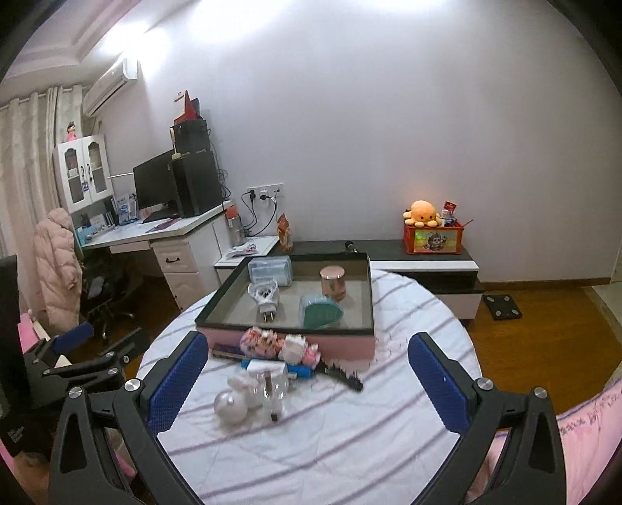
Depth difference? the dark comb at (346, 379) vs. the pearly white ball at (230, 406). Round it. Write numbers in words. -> Five centimetres
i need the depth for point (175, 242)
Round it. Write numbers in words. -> One hundred fifteen centimetres
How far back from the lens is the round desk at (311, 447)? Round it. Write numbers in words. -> Twenty-one centimetres
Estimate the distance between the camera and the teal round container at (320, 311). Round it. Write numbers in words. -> Thirty-seven centimetres
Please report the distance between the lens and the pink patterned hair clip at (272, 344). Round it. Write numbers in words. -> Thirty-one centimetres
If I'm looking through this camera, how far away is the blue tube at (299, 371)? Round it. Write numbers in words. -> Thirty centimetres
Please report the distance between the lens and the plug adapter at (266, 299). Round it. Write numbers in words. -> Forty-two centimetres
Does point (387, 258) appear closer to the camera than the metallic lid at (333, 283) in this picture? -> Nope
